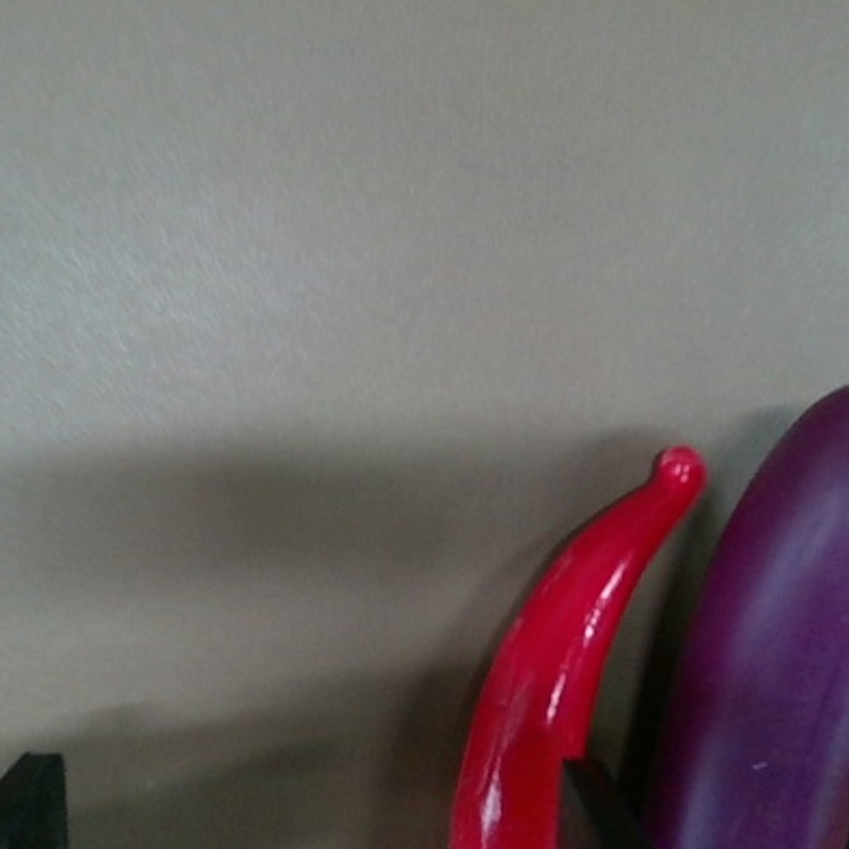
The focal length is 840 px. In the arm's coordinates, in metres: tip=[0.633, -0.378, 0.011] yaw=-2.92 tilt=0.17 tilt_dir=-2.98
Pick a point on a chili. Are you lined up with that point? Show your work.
Chili: pixel (554, 688)
Spot straight below the gripper: (305, 736)
Offset right in the picture ≈ 0.050 m
Offset up in the picture ≈ 0.013 m
Picture right, in the arm's axes = (cos(yaw), sin(yaw)) = (cos(-2.92), sin(-2.92)) = (-0.976, -0.220)
Picture up, in the arm's axes = (-sin(yaw), cos(yaw)) = (0.220, -0.976)
Move = offset right × picture right + offset up × picture up = 0.050 × (-0.976, -0.220) + 0.013 × (0.220, -0.976) = (-0.046, -0.024) m
Goal = tip + move = (0.633, -0.378) + (-0.046, -0.024) = (0.587, -0.402) m
Length of the move = √((-0.046)² + (-0.024)²) = 0.052 m
Lined up (within 0.02 m)? 0.052 ≥ 0.02, so no
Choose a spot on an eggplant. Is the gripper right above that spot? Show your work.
Eggplant: pixel (793, 664)
Spot straight below the gripper: (305, 736)
Offset right in the picture ≈ 0.089 m
Offset up in the picture ≈ 0.022 m
Picture right, in the arm's axes = (cos(yaw), sin(yaw)) = (cos(-2.92), sin(-2.92)) = (-0.976, -0.220)
Picture up, in the arm's axes = (-sin(yaw), cos(yaw)) = (0.220, -0.976)
Move = offset right × picture right + offset up × picture up = 0.089 × (-0.976, -0.220) + 0.022 × (0.220, -0.976) = (-0.082, -0.041) m
Goal = tip + move = (0.633, -0.378) + (-0.082, -0.041) = (0.551, -0.419) m
Length of the move = √((-0.082)² + (-0.041)²) = 0.092 m
Lined up (within 0.02 m)? 0.092 ≥ 0.02, so no
